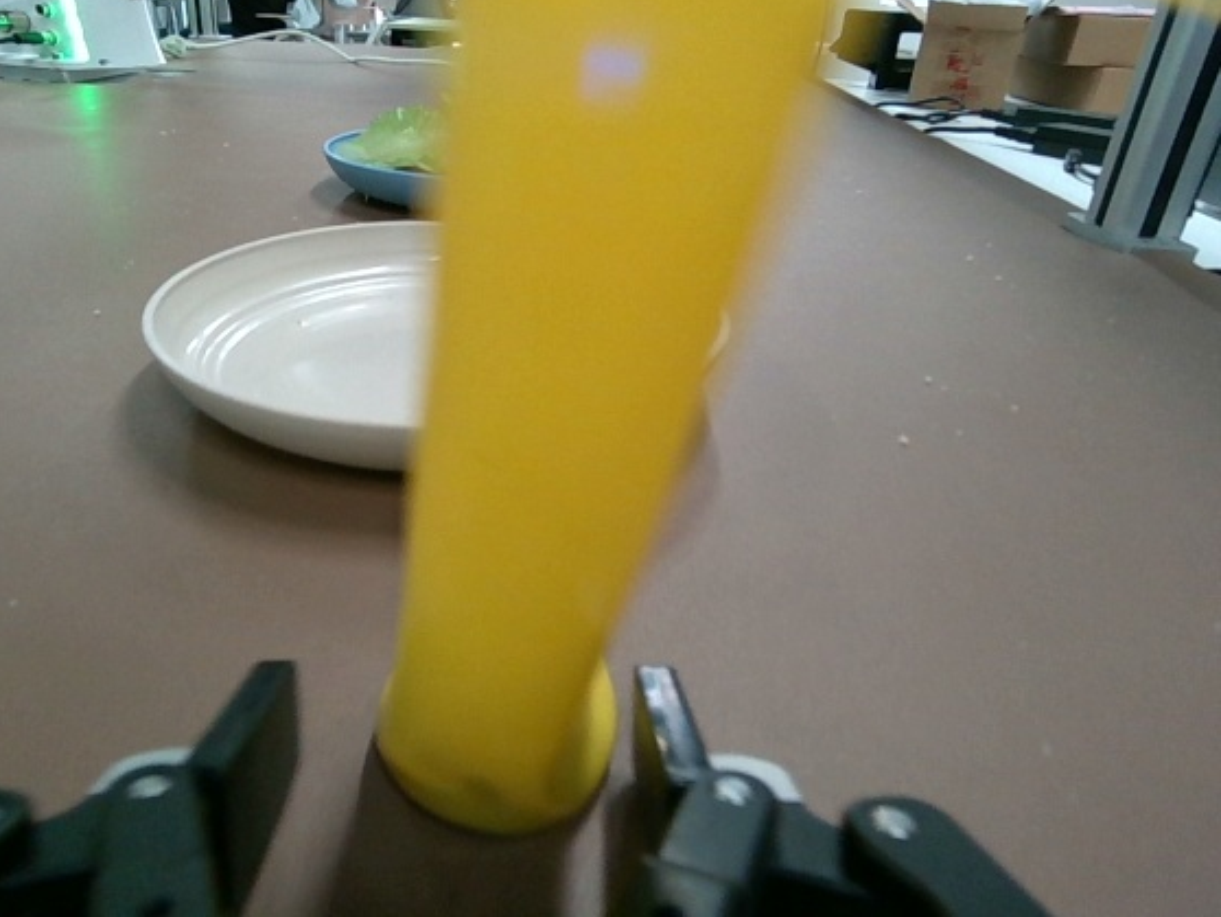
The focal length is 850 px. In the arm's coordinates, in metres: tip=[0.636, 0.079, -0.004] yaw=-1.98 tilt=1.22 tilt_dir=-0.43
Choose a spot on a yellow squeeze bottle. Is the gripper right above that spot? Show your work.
Yellow squeeze bottle: pixel (576, 351)
Spot straight below the gripper: (470, 708)
Error right in the image ≈ 0.013 m
Error up in the image ≈ -0.032 m, ignoring height (the point only appears above the landing spot because of the viewpoint)
Image right, in the arm's axes = (cos(yaw), sin(yaw)) = (cos(-1.98), sin(-1.98)) = (-0.398, -0.917)
Image up, in the arm's axes = (-sin(yaw), cos(yaw)) = (0.917, -0.398)
Move = error right * image right + error up * image up = 0.013 * (-0.398, -0.917) + (-0.032) * (0.917, -0.398) = (-0.035, 0.001) m
Target = tip + move = (0.636, 0.079) + (-0.035, 0.001) = (0.601, 0.080) m
Distance to move = sqrt((-0.035)^2 + 0.001^2) = 0.035 m
Lined up (within 0.02 m)? 0.035 >= 0.02, so no
